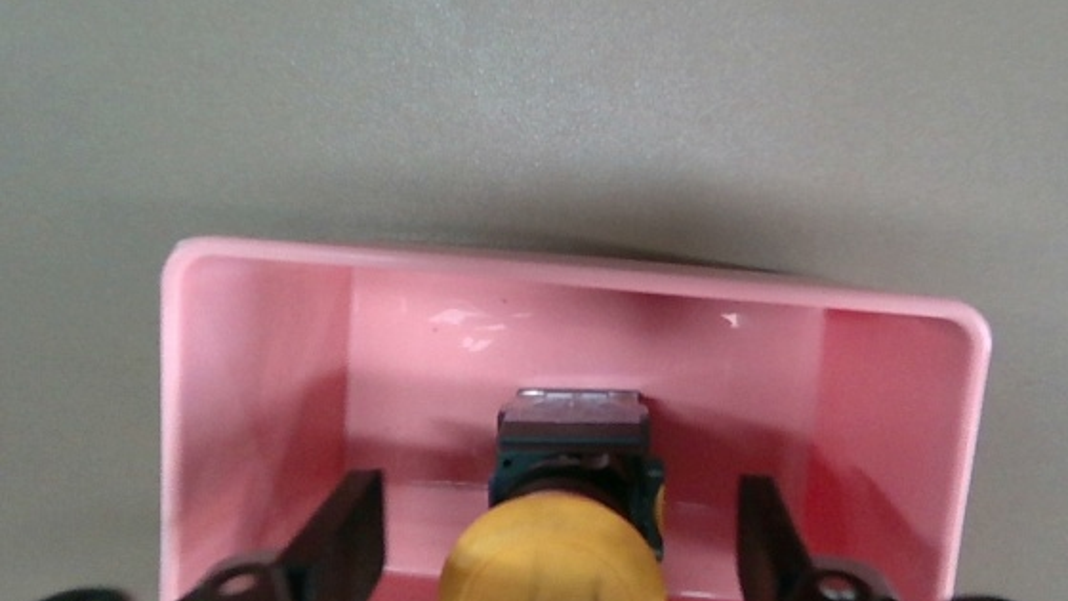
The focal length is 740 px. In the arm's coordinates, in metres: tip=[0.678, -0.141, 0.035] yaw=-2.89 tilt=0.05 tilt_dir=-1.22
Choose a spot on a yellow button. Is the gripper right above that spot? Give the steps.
Yellow button: at (554, 600)
Spot straight below the gripper: (566, 504)
Offset right in the image ≈ 0.001 m
Offset up in the image ≈ 0.003 m
Image right, in the arm's axes = (cos(yaw), sin(yaw)) = (cos(-2.89), sin(-2.89)) = (-0.969, -0.249)
Image up, in the arm's axes = (-sin(yaw), cos(yaw)) = (0.249, -0.969)
Move = offset right × image right + offset up × image up = 0.001 × (-0.969, -0.249) + 0.003 × (0.249, -0.969) = (0.000, -0.003) m
Target = tip + move = (0.678, -0.141) + (0.000, -0.003) = (0.678, -0.144) m
Distance to move = √(0.000² + (-0.003)²) = 0.003 m
Lined up (within 0.02 m)? 0.003 < 0.02, so yes
